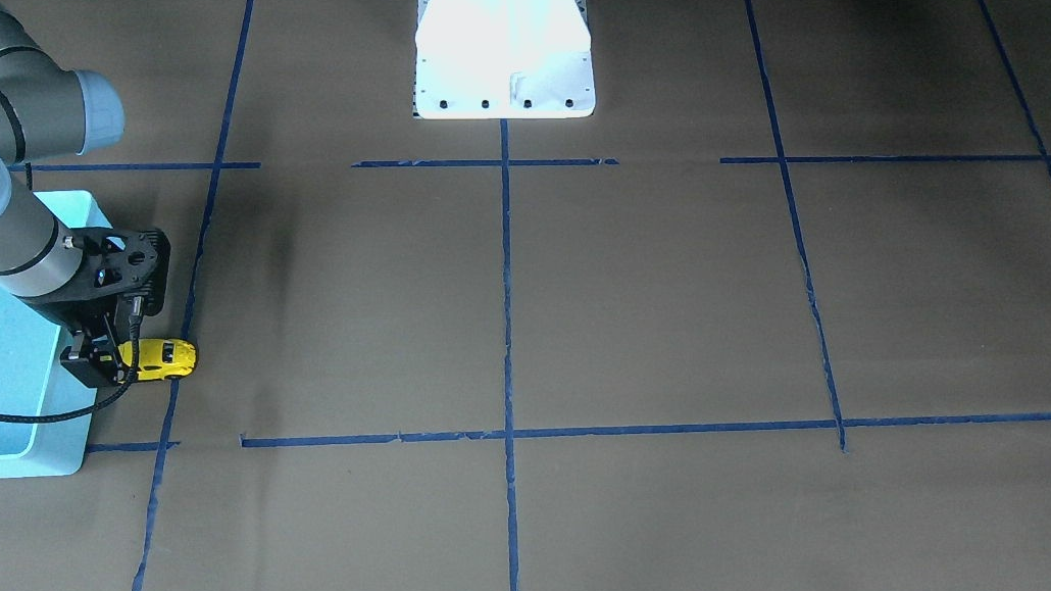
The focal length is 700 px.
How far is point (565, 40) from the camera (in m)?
1.064
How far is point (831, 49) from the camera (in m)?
1.117
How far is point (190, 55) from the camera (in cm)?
105.6
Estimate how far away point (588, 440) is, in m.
0.835
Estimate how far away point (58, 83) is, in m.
0.654
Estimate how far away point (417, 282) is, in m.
0.912
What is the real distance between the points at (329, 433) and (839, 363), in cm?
63.1
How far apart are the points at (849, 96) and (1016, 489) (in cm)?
60.8
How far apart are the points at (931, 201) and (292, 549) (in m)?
0.956
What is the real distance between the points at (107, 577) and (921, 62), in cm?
131.8
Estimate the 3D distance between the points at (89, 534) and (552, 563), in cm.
50.9
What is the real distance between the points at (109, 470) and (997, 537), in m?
1.016
